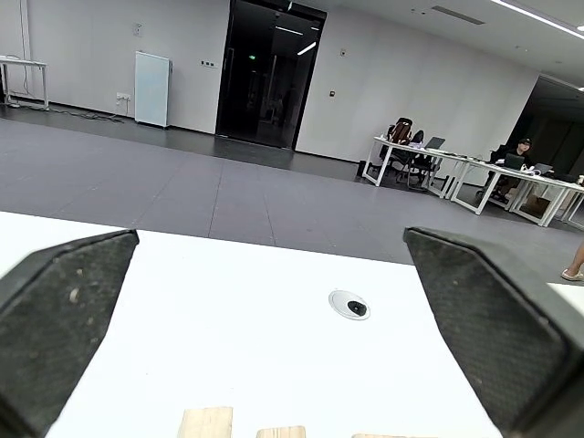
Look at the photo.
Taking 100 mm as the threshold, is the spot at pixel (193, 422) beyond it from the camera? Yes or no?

Yes.

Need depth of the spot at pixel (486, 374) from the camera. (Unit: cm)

6.0

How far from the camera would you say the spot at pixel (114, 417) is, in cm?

21.0

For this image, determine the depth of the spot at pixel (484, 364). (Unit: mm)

61

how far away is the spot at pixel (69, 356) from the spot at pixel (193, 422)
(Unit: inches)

7.7

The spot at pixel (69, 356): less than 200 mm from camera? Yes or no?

Yes.

